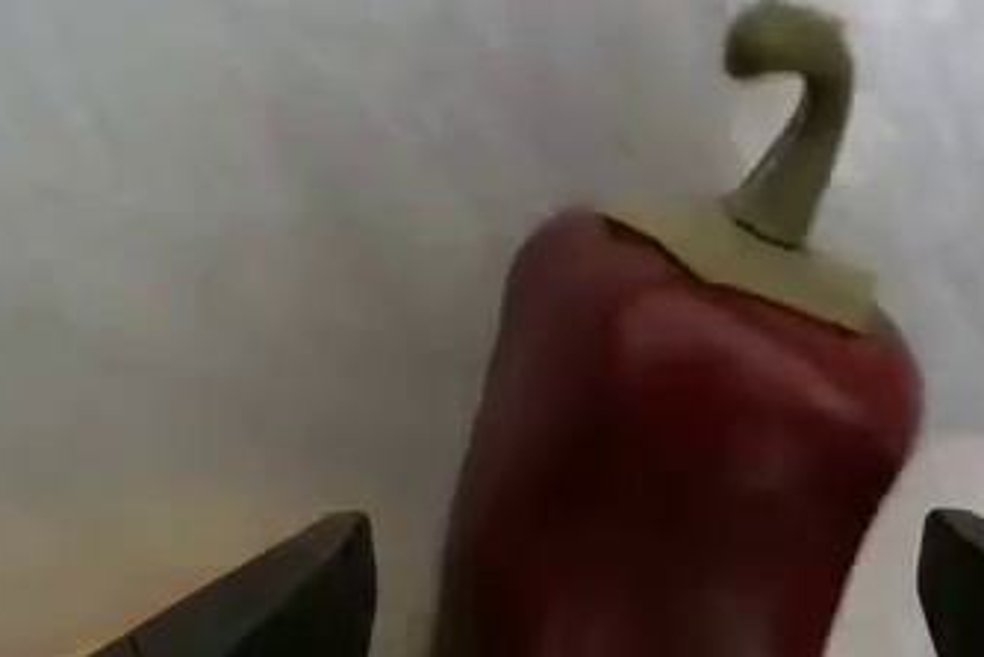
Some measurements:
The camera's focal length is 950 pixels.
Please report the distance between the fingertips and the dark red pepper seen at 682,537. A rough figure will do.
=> 3 centimeters
